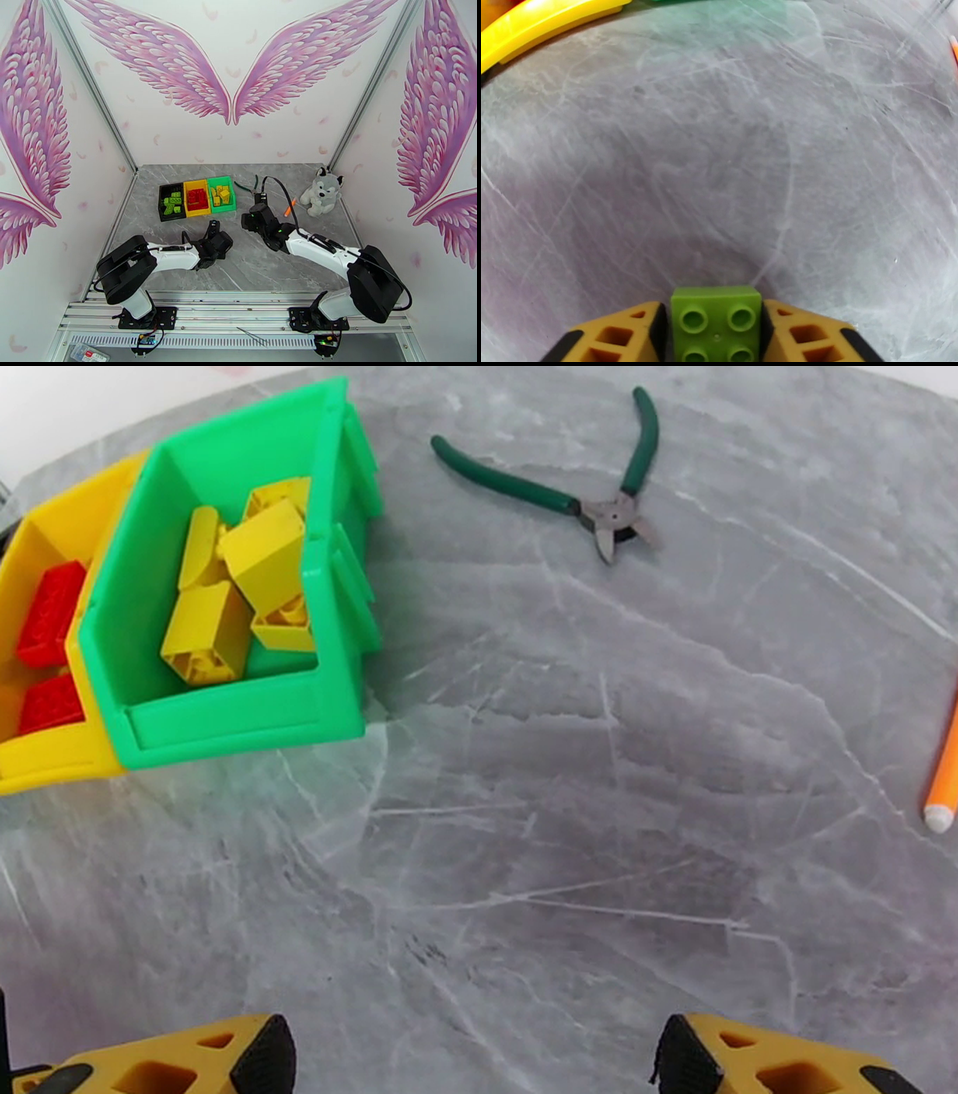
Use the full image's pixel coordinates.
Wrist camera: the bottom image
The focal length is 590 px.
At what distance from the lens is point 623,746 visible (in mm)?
230

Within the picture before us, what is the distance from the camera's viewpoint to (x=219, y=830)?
0.244 meters

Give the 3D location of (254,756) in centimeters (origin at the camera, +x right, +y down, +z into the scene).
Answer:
(-10.2, 1.1, 25.7)

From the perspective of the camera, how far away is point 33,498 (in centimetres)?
45.2

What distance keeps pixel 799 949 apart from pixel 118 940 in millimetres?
297

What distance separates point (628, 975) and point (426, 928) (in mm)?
77

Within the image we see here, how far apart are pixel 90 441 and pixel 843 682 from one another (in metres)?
0.695

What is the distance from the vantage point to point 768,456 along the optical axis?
0.944 feet

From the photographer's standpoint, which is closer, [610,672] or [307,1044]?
[307,1044]

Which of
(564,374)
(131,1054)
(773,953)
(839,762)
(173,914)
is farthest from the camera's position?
(564,374)

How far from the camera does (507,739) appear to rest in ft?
0.785

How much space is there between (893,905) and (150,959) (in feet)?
1.056

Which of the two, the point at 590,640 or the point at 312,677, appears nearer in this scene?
the point at 312,677

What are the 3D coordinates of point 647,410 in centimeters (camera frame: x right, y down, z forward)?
(10.1, -19.0, 30.2)

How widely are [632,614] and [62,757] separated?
27.9 centimetres

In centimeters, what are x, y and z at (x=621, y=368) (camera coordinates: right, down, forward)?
(9.9, -25.3, 34.2)

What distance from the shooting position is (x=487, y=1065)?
0.614 feet

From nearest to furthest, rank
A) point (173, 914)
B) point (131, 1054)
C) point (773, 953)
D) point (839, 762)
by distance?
point (131, 1054) → point (773, 953) → point (839, 762) → point (173, 914)

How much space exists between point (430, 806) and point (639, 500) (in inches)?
7.41

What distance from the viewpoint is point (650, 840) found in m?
0.213

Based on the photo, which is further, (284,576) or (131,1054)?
(284,576)

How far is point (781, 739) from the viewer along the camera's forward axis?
0.219m

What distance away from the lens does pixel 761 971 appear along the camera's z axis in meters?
0.184
